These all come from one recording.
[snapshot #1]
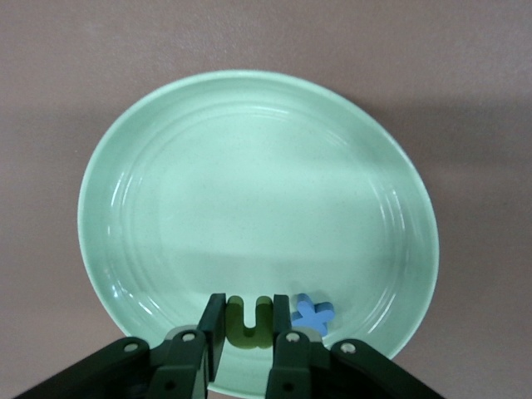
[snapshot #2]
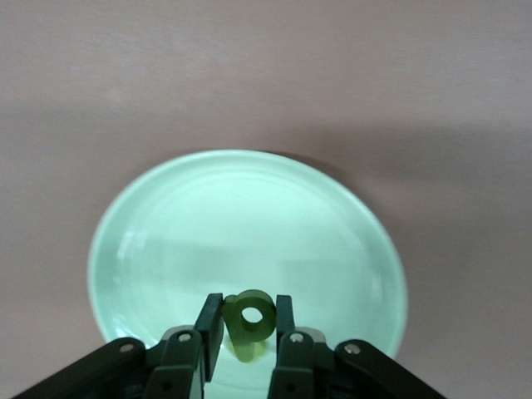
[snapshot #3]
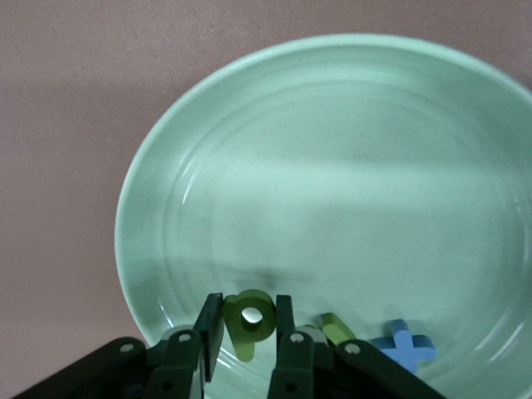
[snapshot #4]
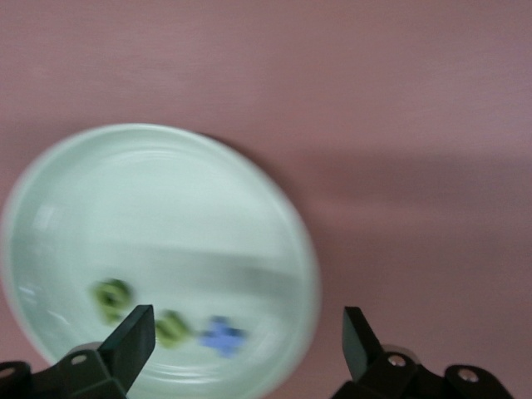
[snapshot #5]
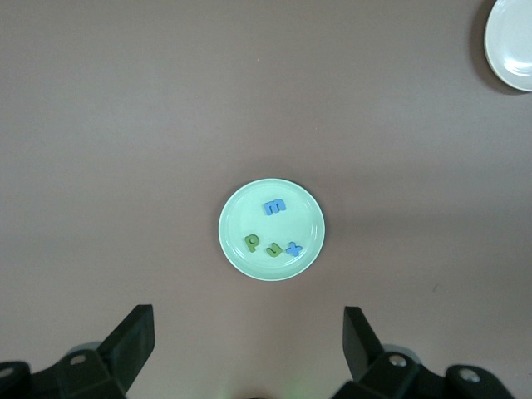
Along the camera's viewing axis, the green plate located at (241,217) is 62.4cm out.
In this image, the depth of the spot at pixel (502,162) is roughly 61.7cm.
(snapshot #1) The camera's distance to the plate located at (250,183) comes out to 18.6cm.
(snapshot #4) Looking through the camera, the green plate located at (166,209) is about 21.3cm away.
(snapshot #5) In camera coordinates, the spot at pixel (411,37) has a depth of 57.4cm.
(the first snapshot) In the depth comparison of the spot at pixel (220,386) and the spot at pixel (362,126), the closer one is the spot at pixel (362,126).
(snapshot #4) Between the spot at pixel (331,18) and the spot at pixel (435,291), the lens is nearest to the spot at pixel (331,18).
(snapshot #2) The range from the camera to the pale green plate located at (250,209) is 20.8cm.
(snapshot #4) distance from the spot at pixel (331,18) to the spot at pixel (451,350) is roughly 23.3cm
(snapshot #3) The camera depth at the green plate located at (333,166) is 14.4cm.
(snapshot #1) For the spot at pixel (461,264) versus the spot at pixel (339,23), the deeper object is the spot at pixel (461,264).
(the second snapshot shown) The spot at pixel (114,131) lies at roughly 20.6cm from the camera.
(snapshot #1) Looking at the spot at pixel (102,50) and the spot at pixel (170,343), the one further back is the spot at pixel (102,50).
